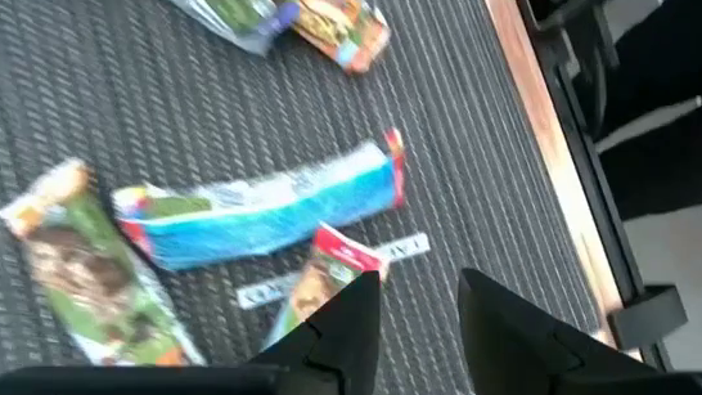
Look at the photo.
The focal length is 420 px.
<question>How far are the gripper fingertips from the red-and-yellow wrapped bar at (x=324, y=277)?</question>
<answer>8.7 centimetres.</answer>
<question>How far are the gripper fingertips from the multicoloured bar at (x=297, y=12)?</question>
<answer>17.4 centimetres.</answer>
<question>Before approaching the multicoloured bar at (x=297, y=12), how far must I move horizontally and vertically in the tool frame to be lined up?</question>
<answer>Left: 5.6 centimetres, up: 8.2 centimetres.</answer>
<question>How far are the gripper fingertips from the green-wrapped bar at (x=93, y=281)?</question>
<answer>13.5 centimetres.</answer>
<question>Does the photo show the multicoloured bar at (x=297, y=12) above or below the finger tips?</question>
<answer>Above.</answer>
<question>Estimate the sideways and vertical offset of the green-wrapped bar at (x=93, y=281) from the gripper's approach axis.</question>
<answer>Left: 12.5 centimetres, down: 2.3 centimetres.</answer>
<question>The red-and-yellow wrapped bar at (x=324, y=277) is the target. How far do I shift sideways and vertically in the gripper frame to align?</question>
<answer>Left: 3.7 centimetres, down: 3.4 centimetres.</answer>
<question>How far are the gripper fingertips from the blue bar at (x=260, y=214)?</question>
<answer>10.3 centimetres.</answer>
